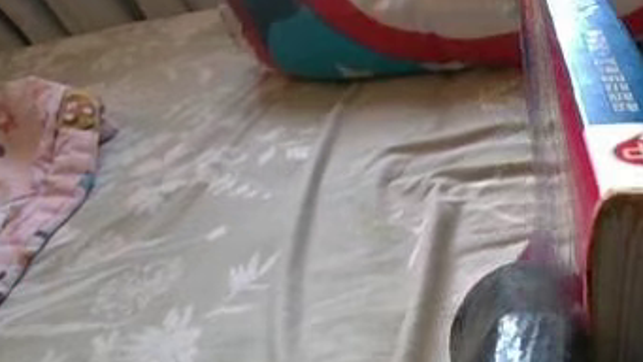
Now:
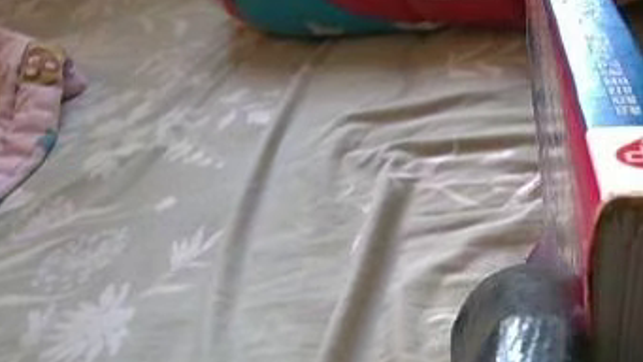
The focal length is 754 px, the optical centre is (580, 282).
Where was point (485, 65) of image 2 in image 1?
[516, 98]
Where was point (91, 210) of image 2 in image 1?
[141, 243]
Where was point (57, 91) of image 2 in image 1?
[94, 135]
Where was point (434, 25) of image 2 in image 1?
[462, 65]
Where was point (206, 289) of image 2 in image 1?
[272, 307]
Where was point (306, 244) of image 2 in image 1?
[364, 263]
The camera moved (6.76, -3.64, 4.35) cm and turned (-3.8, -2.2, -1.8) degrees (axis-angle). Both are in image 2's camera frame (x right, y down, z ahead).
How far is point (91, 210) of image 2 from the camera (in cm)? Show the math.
Match in image 1: (141, 243)
Lens distortion: small
Without the rotation = (141, 243) rotated by (3.8, 2.2, 1.8) degrees = (179, 181)
Parallax in x = 179 - 91 = 88 px
Pixels from centre = 179 - 580 = -401 px
Depth = (focal length · move right - pixels from centre · move ahead) / parallax = (754 · 6.76 - (-401) · 4.35) / 88 = (5097.04 - (-1744.35)) / 88 = 6841.39 / 88 = 77.7 cm
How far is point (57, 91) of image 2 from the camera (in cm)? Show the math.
Match in image 1: (94, 135)
Lens distortion: small
Without the rotation = (94, 135) rotated by (3.8, 2.2, 1.8) degrees = (132, 72)
Parallax in x = 132 - 57 = 75 px
Pixels from centre = 132 - 580 = -448 px
Depth = (focal length · move right - pixels from centre · move ahead) / parallax = (754 · 6.76 - (-448) · 4.35) / 75 = (5097.04 - (-1948.8)) / 75 = 7045.84 / 75 = 93.9 cm
